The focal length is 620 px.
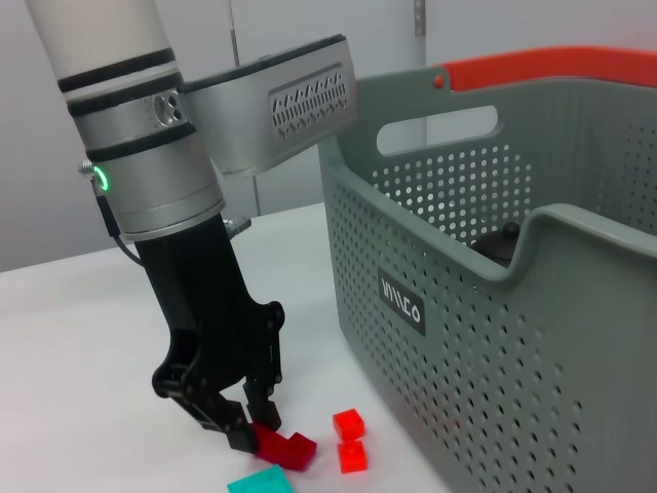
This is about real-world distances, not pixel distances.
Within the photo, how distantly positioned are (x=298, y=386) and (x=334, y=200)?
0.452 ft

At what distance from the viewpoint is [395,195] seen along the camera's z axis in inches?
19.86

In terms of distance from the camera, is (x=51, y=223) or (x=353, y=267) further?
(x=51, y=223)

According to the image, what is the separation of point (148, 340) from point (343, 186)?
239mm

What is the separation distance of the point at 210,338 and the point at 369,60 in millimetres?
546

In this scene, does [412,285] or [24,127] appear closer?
[412,285]

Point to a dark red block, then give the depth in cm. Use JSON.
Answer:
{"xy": [285, 448], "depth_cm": 37.8}

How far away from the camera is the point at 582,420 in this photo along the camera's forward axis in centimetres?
22.5

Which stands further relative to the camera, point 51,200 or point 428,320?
point 51,200

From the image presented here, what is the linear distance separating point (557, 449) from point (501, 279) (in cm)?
7.0

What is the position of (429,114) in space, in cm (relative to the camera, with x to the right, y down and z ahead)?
(7.5, -10.7, 49.0)

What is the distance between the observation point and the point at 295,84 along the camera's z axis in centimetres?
31.7

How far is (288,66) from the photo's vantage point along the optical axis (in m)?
0.314

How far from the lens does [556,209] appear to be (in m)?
0.200

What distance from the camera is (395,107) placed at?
1.560ft

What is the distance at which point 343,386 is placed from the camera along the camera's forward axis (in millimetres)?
444

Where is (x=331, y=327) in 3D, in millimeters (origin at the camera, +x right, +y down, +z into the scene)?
(-3, 64, 514)

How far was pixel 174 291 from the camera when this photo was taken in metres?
0.323
